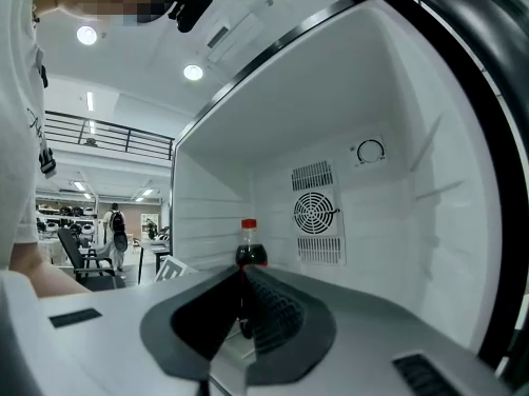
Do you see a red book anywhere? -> No.
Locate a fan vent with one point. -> (314,212)
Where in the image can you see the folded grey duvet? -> Not in frame.
